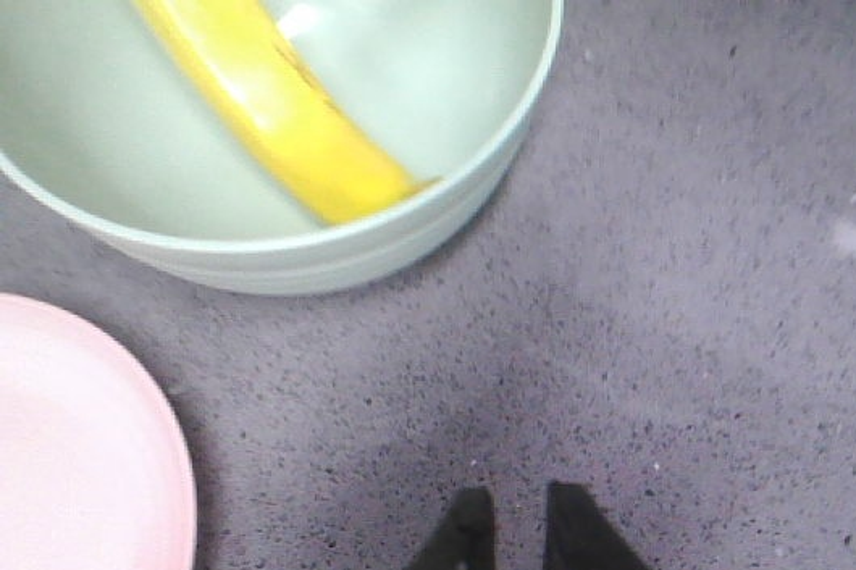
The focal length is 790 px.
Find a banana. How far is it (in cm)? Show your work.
Location: (283, 113)
Edges: (236, 137), (308, 68)
Apparent span = √((308 − 236)² + (137 − 68)²) = 100 px
Actual span ≈ 3.9 cm
Depth = focal length × actual span / apparent span = 790 × 3.9 / 100 = 30.8 cm
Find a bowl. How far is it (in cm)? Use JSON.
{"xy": [470, 180], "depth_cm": 24.4}
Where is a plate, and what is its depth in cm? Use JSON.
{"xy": [81, 535], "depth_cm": 28.1}
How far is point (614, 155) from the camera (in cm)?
35.9
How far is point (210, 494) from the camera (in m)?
0.293
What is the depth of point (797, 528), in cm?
29.4
